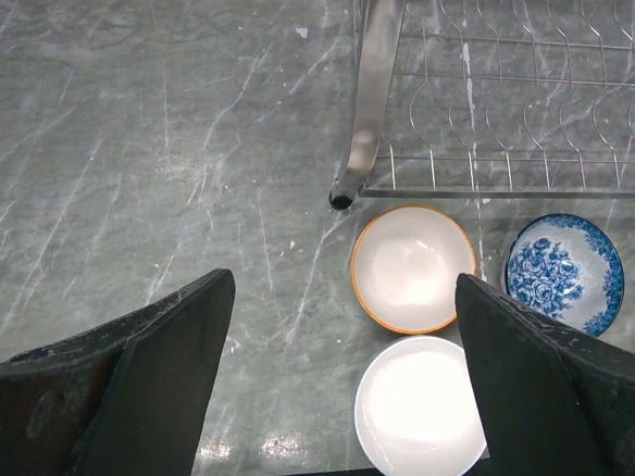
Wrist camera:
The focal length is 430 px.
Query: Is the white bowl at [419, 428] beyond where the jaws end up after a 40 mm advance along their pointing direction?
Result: No
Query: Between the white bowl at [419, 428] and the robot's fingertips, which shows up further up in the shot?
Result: The robot's fingertips
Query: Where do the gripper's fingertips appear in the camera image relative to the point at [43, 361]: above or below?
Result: Above
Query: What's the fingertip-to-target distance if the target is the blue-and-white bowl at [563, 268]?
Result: 358 mm
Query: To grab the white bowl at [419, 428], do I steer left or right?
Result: Right
